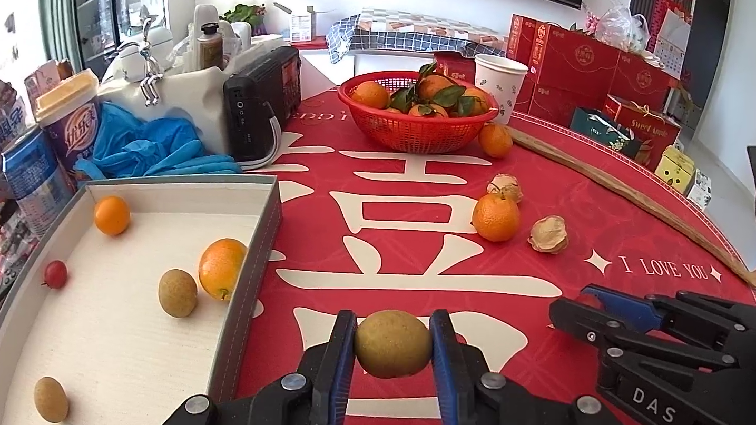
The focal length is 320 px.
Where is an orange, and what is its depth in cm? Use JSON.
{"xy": [222, 260], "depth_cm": 15.8}
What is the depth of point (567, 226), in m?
0.25
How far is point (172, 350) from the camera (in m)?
0.14
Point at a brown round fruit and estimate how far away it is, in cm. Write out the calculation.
Location: (392, 341)
Edge pixels: (388, 309), (397, 376)
Span in pixels = sqrt((397 - 388)^2 + (376 - 309)^2) = 68 px
True span: about 2.4 cm
Depth = focal length * true span / span in pixels = 320 * 2.4 / 68 = 11.3 cm
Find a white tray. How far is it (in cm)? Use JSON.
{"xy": [128, 363], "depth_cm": 13.1}
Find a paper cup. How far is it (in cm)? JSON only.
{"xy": [500, 75], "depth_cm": 34.4}
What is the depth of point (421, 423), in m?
0.14
